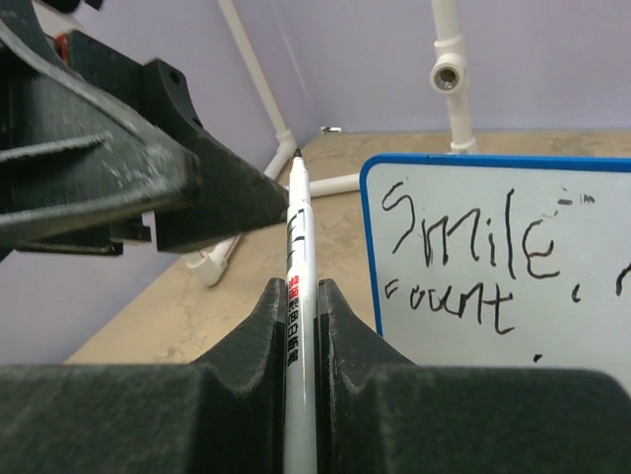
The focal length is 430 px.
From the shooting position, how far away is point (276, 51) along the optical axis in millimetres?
864

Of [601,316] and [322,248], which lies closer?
[601,316]

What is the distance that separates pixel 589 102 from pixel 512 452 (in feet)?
2.31

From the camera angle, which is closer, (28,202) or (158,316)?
(28,202)

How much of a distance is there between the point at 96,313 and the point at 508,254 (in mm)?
640

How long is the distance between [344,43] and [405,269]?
62.1cm

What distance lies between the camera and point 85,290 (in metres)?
0.66

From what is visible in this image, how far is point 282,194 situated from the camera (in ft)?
0.56

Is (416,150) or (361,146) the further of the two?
(361,146)

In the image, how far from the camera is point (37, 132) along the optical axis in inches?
5.64

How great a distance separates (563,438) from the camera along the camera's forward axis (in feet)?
0.10

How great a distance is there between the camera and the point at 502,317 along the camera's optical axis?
0.853ft

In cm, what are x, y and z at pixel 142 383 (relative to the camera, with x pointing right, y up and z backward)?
(-1.4, -1.2, -3.5)

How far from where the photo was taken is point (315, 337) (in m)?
0.12

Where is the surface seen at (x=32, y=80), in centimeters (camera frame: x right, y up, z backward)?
(-9.8, 5.4, -14.6)

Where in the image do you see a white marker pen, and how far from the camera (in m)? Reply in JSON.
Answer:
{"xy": [297, 248], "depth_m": 0.148}

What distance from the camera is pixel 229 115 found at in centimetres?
81.0

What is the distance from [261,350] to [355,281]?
440 millimetres
